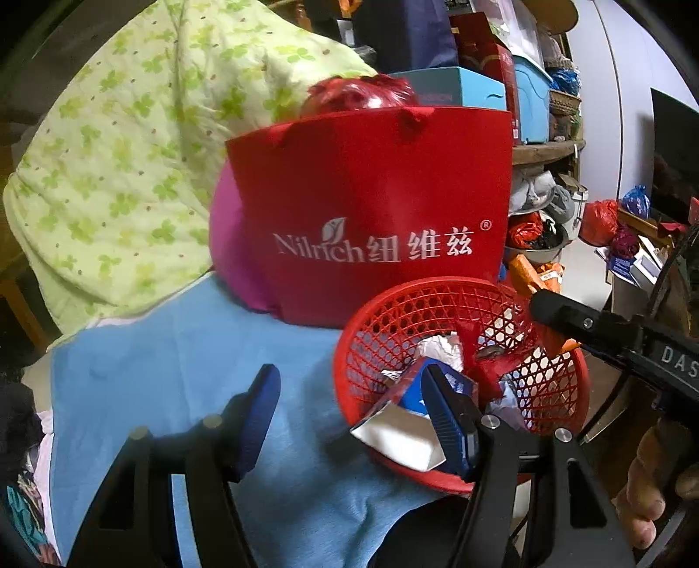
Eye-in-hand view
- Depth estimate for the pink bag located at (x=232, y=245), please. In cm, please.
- Approximately 47.2 cm
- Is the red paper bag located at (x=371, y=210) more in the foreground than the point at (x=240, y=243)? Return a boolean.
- True
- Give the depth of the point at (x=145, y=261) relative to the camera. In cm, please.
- Approximately 71.7 cm
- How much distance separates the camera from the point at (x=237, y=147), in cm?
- Approximately 25.9 cm
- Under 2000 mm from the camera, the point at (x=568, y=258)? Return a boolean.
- True
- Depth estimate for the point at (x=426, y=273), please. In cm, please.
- Approximately 30.8 cm
